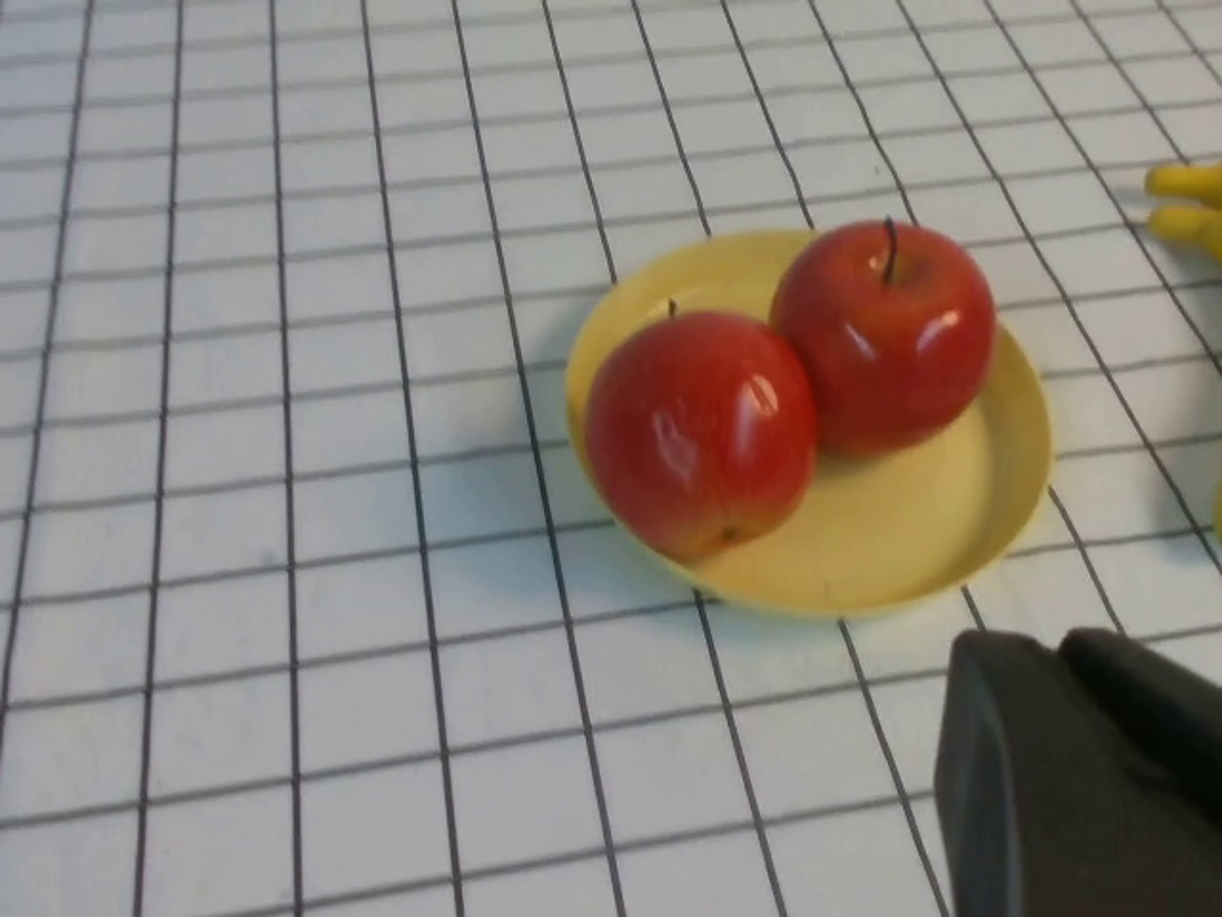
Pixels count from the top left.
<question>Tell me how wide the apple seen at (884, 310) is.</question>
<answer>6.8 centimetres</answer>
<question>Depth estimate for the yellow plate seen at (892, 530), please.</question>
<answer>42.5 centimetres</answer>
